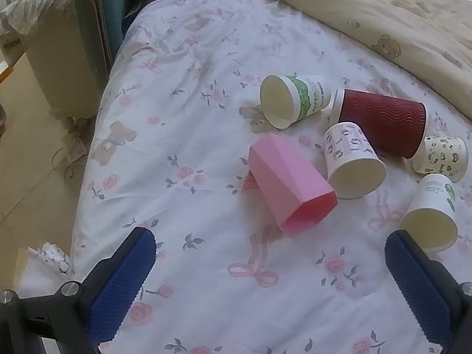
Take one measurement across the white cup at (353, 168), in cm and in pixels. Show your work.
Physical span ≈ 9.1 cm
Edges: (328, 129), (368, 192)
Span in the image = sqrt((368 - 328)^2 + (192 - 129)^2) = 75 px
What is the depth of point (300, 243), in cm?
26.9
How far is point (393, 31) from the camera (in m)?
0.497
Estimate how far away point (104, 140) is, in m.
0.292
